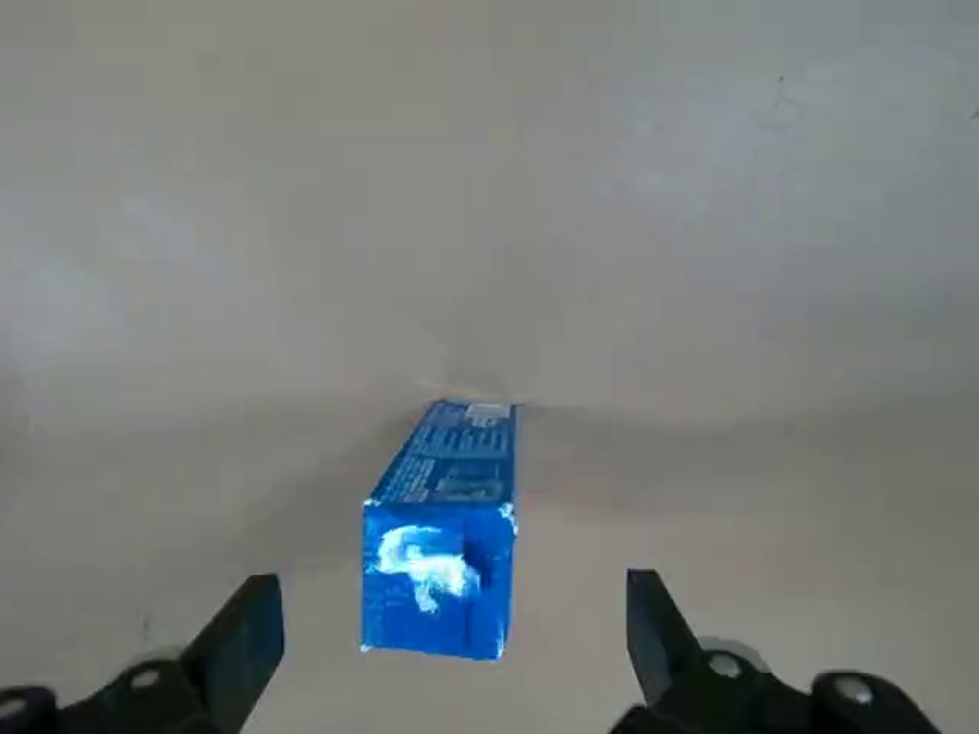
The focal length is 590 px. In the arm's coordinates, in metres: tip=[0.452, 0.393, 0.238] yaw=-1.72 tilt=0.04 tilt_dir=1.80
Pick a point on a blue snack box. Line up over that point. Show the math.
Blue snack box: at (442, 534)
Going straight down, the gripper lands at: (477, 481)
Offset right in the image ~ -0.011 m
Offset up in the image ~ -0.013 m
Image right, in the arm's axes = (cos(yaw), sin(yaw)) = (cos(-1.72), sin(-1.72)) = (-0.149, -0.989)
Image up, in the arm's axes = (-sin(yaw), cos(yaw)) = (0.989, -0.149)
Move = offset right * image right + offset up * image up = -0.011 * (-0.149, -0.989) + (-0.013) * (0.989, -0.149) = (-0.011, 0.013) m
Goal = tip + move = (0.452, 0.393) + (-0.011, 0.013) = (0.441, 0.406) m
Distance to move = sqrt((-0.011)**2 + 0.013**2) = 0.017 m
Lined up already (within 0.02 m)? 0.017 < 0.02, so yes
